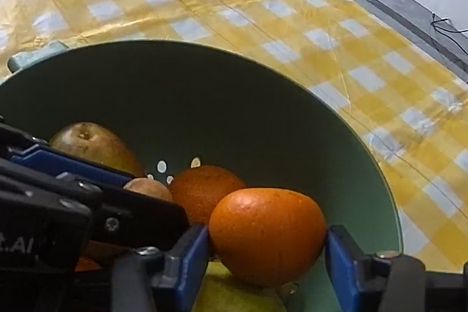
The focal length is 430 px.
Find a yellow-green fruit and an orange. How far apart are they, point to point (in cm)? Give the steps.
Yellow-green fruit: pixel (232, 309), depth ≈ 14.8 cm
Orange: pixel (267, 234), depth ≈ 13.2 cm
Offset in the image plane ≈ 3.5 cm
Depth offset = 14.8 - 13.2 = 1.6 cm
Distance = sqrt(offset in the image plane^2 + depth offset^2) = sqrt(3.5^2 + 1.6^2) = 3.8 cm
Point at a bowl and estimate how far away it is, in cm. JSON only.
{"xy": [181, 103], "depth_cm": 23.7}
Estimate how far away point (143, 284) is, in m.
0.082
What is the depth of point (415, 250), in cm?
26.3
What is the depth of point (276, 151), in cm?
23.5
